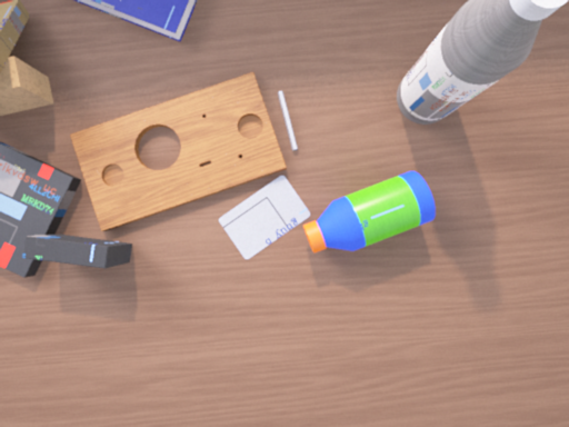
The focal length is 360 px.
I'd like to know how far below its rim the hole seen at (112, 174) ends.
0.5 cm.
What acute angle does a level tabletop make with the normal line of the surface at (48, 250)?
90°.
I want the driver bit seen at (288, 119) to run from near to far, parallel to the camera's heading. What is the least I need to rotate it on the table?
11°.
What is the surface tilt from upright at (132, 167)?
90°.
